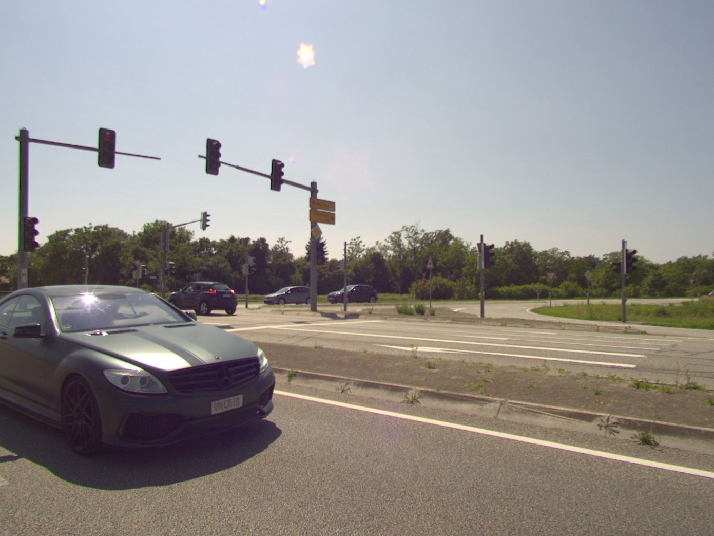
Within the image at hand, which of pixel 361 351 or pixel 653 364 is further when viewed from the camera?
pixel 361 351

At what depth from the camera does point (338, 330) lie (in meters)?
15.0

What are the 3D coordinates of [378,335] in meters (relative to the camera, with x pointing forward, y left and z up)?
(13.12, -0.52, -1.67)

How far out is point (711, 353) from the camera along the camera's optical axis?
1010 cm

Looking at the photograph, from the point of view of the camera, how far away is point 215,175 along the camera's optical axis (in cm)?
2043

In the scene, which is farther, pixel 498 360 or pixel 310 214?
pixel 310 214

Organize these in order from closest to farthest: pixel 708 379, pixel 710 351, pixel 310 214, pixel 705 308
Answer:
pixel 708 379 → pixel 710 351 → pixel 310 214 → pixel 705 308

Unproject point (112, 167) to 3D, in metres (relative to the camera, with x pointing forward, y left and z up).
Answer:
(18.36, 9.10, 3.65)

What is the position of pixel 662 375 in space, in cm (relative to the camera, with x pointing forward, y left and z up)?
(763, -427, -147)

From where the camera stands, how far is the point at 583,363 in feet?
27.9

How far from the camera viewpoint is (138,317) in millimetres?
6291

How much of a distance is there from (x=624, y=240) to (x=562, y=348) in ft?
58.6

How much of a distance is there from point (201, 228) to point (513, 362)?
1269 inches

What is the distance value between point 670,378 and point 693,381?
29cm

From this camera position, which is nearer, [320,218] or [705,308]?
[320,218]

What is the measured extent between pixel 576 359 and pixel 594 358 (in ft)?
1.84

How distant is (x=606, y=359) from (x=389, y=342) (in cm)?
419

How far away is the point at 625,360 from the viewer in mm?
9014

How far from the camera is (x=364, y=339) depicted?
1224 centimetres

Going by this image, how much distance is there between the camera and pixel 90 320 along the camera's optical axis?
19.5 ft

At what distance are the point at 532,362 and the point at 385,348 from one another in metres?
2.86

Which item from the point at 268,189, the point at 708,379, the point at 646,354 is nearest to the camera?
the point at 708,379

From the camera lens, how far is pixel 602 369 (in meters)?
8.22
